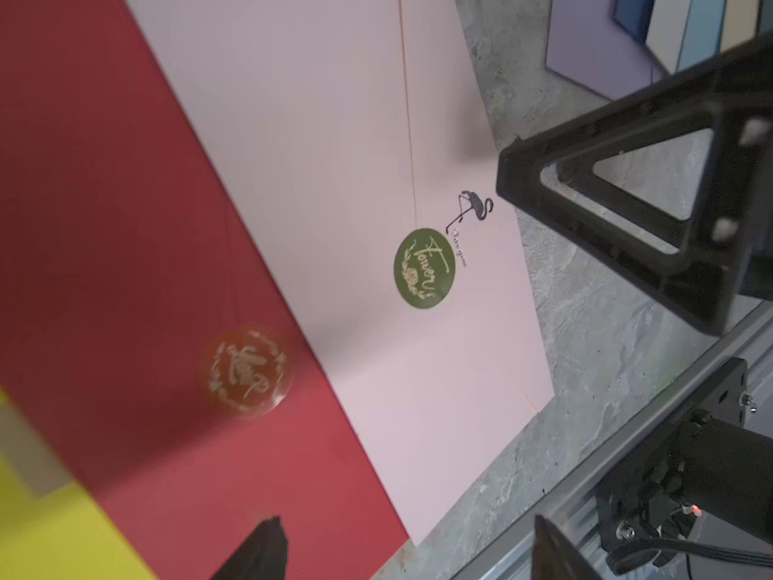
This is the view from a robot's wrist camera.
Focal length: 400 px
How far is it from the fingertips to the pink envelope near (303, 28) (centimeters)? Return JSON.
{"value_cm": 14.0}
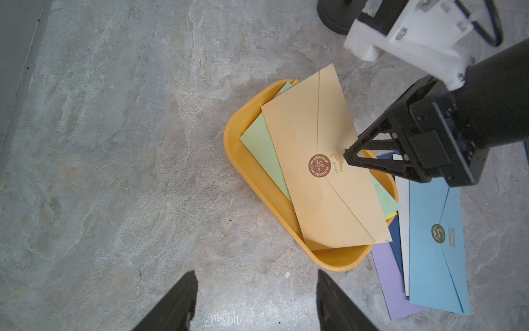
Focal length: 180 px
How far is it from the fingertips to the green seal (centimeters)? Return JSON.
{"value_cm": 39.3}
